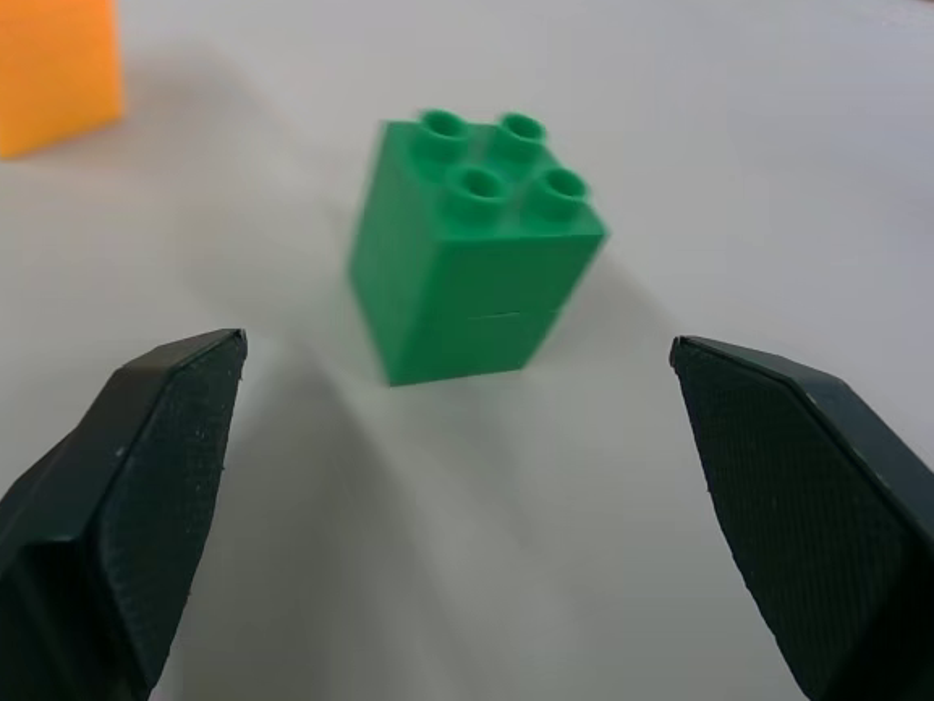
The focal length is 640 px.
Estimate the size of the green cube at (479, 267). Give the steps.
Real size ≈ 5.2 cm
Endpoints: (459, 117), (493, 372)
Size in pixels = √((493 − 459)² + (372 − 117)²) = 257 px
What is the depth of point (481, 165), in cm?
11.9
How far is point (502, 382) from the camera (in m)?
0.13
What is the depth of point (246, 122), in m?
0.17
